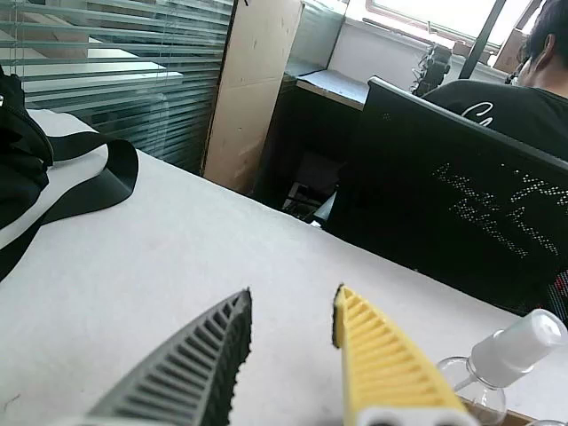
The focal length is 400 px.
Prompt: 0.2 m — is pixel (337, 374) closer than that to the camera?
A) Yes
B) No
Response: B

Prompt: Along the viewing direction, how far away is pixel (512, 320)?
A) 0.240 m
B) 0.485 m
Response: B

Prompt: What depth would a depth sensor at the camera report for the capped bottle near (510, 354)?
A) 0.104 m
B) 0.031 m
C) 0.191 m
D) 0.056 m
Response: C

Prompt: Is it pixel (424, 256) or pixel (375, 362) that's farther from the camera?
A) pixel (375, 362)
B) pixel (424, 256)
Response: B

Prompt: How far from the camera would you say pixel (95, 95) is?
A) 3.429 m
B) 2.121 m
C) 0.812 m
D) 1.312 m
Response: C

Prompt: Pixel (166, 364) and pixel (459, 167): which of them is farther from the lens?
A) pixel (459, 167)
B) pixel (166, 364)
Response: A

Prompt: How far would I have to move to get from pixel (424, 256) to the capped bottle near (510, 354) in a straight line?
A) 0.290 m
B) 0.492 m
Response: B

